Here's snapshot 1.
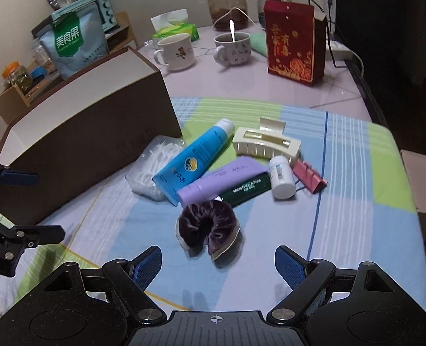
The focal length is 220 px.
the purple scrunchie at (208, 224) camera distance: 21.9 cm
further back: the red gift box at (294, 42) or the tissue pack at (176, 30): the tissue pack
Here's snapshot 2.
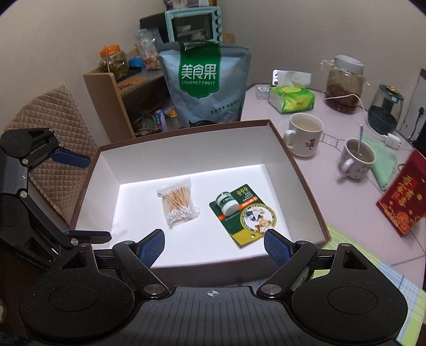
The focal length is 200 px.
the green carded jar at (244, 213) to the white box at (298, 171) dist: 13.5 cm
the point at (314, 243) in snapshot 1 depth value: 21.3 cm
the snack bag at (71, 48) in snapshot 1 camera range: 38.9 cm
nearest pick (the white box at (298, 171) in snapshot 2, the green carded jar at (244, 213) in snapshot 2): the white box
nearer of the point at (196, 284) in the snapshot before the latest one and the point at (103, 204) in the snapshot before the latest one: the point at (196, 284) in the snapshot before the latest one
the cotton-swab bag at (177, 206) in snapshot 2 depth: 35.9 cm
